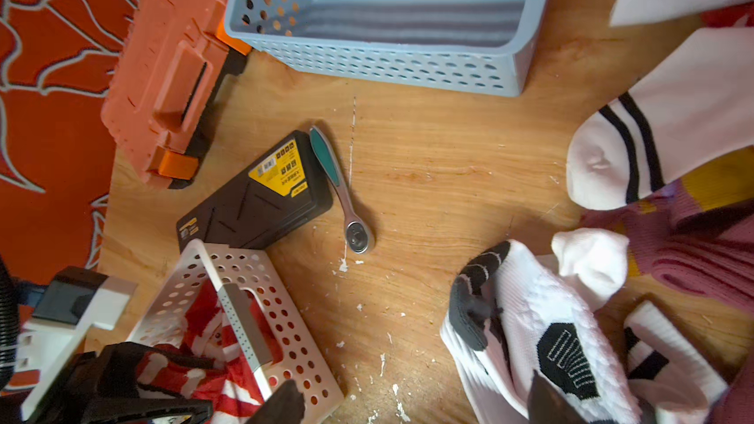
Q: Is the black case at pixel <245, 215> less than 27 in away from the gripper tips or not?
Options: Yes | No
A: Yes
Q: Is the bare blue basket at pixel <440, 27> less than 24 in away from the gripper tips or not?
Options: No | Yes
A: Yes
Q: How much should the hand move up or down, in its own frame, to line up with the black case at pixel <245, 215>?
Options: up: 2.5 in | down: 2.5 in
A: down: 2.5 in
